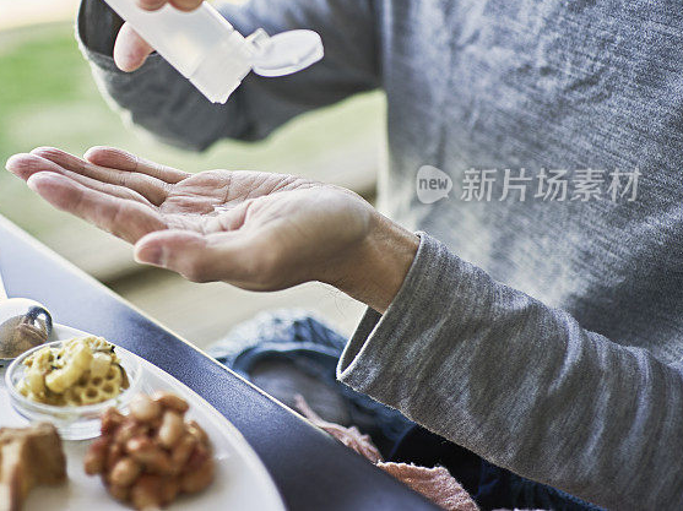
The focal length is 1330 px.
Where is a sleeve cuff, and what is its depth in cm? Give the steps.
Position in the image: (407, 331)
Edge pixels: (370, 396), (451, 254)
Apparent size = √((451 - 370)² + (396 - 254)²) = 163 px
Actual size ≈ 9.6 cm
Depth = focal length · actual size / apparent size = 1330 · 9.6 / 163 = 78.3 cm
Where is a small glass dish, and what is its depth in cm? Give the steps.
Position in the image: (72, 414)
Edge pixels: (10, 401), (139, 390)
Apparent size = √((139 - 10)² + (401 - 390)²) = 129 px
Actual size ≈ 6.8 cm
Depth = focal length · actual size / apparent size = 1330 · 6.8 / 129 = 70.1 cm
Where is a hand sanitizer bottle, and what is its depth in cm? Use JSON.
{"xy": [190, 30], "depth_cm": 80.2}
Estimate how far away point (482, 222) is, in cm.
107.2
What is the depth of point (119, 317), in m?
0.84
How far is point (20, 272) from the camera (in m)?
0.90
